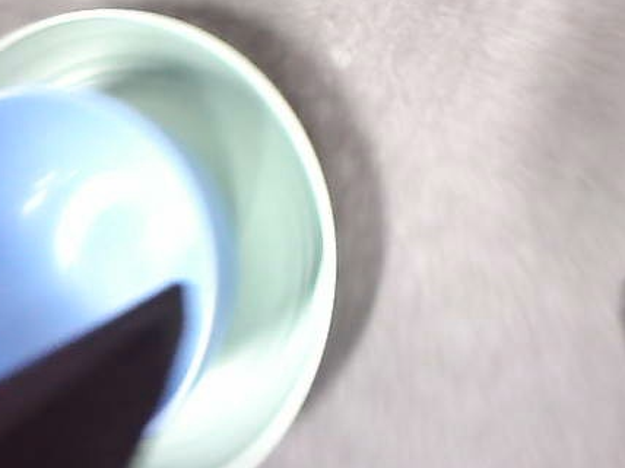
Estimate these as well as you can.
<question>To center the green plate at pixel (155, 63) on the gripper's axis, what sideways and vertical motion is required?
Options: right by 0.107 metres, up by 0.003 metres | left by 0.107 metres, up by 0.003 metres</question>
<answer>left by 0.107 metres, up by 0.003 metres</answer>
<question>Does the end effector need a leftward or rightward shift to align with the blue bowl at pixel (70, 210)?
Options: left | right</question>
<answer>left</answer>
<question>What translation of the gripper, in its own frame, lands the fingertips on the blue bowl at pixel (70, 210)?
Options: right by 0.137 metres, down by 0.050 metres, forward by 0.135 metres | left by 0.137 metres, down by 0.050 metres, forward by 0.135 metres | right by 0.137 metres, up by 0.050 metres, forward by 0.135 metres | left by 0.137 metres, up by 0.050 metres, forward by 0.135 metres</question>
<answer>left by 0.137 metres, down by 0.050 metres, forward by 0.135 metres</answer>
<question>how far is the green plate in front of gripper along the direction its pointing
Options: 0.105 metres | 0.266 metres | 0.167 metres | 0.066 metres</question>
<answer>0.167 metres</answer>
